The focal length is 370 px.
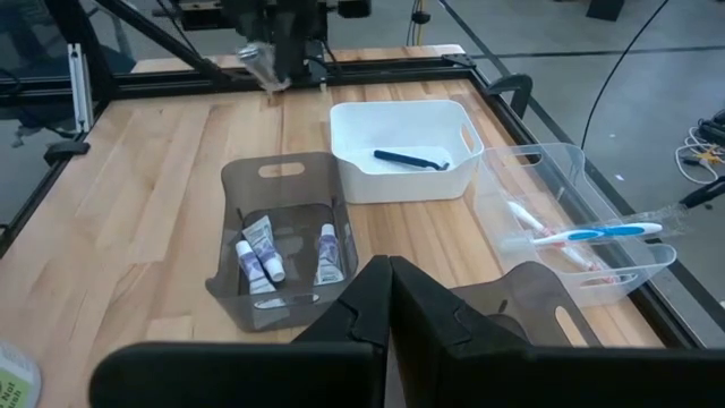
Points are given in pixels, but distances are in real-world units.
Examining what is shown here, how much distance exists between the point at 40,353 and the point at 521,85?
31.74 inches

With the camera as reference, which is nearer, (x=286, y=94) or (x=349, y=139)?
(x=349, y=139)

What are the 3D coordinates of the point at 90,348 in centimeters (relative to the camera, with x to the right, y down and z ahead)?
(-27.1, 14.4, 36.6)

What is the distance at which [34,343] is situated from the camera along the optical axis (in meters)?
0.367

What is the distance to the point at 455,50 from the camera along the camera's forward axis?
0.857 metres

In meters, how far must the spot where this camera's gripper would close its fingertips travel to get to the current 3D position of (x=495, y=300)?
0.302

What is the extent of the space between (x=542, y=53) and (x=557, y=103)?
2.709ft

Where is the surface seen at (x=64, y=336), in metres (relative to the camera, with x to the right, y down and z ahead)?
(-0.304, 0.135, 0.374)

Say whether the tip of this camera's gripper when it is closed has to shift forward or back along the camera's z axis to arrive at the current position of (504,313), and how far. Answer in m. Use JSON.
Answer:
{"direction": "forward", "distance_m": 0.268}

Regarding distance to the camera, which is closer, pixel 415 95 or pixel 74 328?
pixel 74 328

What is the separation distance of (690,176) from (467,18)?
8.159ft

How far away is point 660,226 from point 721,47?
4.173 m

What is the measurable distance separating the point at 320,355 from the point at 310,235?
0.440 metres

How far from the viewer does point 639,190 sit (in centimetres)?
186.4

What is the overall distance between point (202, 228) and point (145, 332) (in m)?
0.146

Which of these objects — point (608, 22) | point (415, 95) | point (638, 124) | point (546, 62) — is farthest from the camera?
point (608, 22)

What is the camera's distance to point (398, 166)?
1.840 feet

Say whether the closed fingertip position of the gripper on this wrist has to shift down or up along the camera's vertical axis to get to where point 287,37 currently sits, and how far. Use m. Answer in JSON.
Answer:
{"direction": "up", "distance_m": 0.166}

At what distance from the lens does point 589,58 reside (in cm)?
298.7

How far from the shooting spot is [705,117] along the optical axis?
236.9 cm

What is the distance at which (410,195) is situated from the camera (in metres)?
0.503

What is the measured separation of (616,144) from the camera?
215.2cm

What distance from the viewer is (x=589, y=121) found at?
2.234 m

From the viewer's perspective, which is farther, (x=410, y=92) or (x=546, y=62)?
(x=546, y=62)

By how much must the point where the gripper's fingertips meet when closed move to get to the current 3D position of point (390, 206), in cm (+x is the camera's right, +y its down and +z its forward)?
(3.3, -1.7, 39.8)

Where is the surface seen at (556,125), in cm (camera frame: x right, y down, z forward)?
(123.8, -50.2, 227.6)

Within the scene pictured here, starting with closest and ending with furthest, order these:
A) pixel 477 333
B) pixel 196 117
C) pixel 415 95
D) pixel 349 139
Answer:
pixel 477 333, pixel 349 139, pixel 196 117, pixel 415 95
